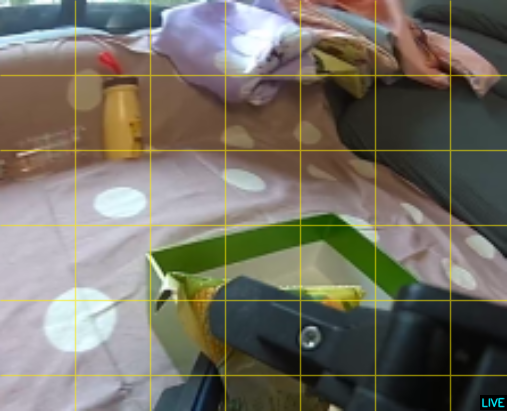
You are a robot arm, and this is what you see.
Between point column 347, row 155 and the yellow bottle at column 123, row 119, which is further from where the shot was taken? point column 347, row 155
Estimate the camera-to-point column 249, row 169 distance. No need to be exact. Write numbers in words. twenty-three inches
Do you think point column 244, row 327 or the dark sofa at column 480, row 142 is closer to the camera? point column 244, row 327
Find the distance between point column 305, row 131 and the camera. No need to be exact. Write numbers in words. thirty-two inches
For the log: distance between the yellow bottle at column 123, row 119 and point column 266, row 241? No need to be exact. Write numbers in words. fourteen inches
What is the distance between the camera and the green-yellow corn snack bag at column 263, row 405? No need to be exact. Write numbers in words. four inches
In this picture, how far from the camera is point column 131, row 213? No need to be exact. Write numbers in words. sixteen inches
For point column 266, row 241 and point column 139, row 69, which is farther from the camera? point column 139, row 69
